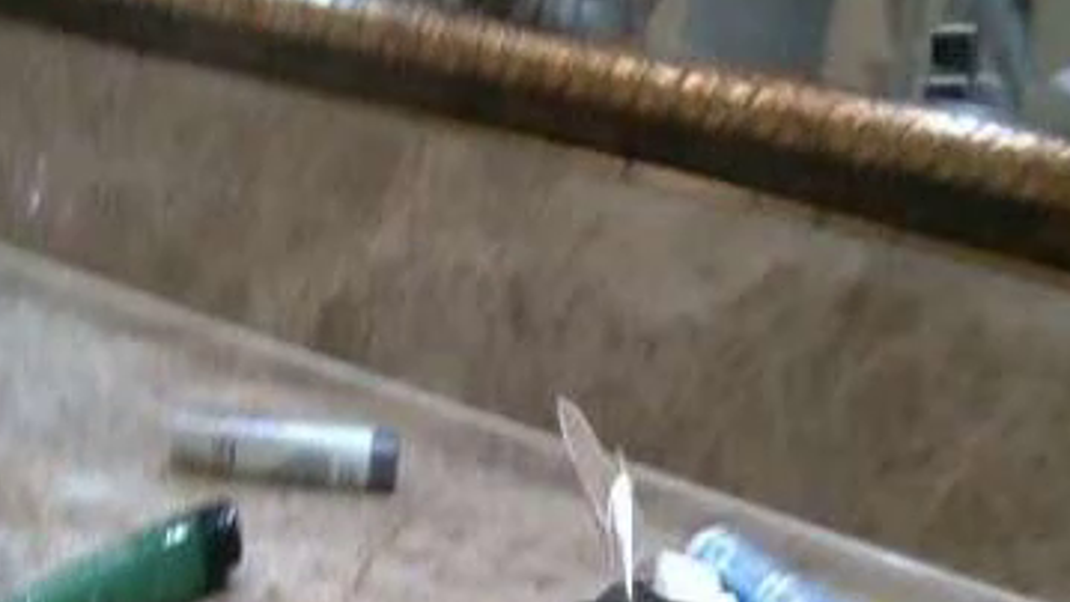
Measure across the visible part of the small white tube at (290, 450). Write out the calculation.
Physical size ≈ 11.5 cm
Edge pixels: (172, 441), (398, 460)
Size in pixels = sqrt((398 - 172)^2 + (460 - 441)^2) = 227 px
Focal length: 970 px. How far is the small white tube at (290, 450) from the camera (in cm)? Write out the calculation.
Depth = focal length * physical size / size in pixels = 970 * 11.5 / 227 = 49.1 cm
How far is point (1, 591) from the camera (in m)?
0.382
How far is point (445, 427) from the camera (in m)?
0.569
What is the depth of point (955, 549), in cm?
50.2
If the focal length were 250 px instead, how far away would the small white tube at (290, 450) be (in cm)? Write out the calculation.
Depth = focal length * physical size / size in pixels = 250 * 11.5 / 227 = 12.7 cm
